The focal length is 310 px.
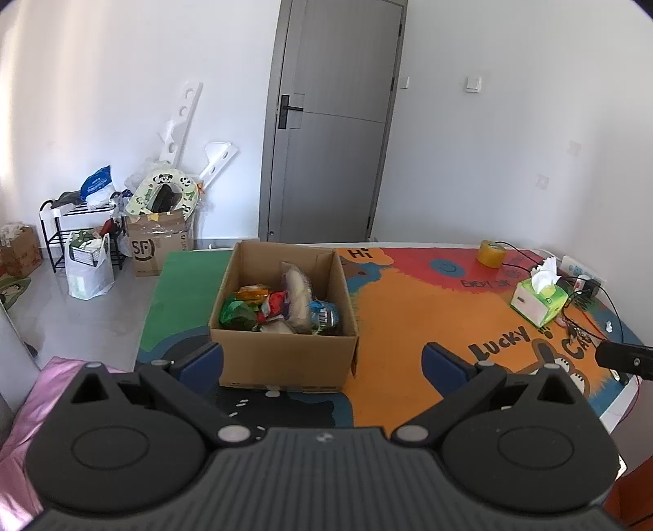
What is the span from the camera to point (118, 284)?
1605 mm

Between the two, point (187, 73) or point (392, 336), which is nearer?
point (392, 336)

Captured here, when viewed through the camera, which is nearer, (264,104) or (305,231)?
(264,104)

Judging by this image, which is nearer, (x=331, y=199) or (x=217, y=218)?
(x=217, y=218)

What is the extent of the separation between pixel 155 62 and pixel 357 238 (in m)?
1.97

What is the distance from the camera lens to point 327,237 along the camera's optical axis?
2321 mm

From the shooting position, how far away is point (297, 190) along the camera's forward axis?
80.74 inches

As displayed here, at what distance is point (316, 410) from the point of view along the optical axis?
1.075 ft

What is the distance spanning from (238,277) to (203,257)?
0.21m

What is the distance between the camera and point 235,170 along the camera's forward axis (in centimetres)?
183.9

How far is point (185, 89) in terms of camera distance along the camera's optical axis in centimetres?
146.9

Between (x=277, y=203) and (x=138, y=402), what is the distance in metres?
2.06

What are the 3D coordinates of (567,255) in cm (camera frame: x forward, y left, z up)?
(81.7, -85.2, 6.0)

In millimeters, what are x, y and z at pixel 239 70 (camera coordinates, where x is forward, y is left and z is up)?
(1512, 523, 1235)

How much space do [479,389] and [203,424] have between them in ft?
0.25

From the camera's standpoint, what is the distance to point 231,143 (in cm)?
170.5

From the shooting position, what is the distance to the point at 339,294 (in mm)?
397

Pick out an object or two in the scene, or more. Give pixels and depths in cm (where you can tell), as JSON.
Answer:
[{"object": "shoe rack", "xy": [60, 238]}, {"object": "colourful table mat", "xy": [412, 311], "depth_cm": 52.5}, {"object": "open cardboard box", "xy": [286, 360], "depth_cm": 30.8}]
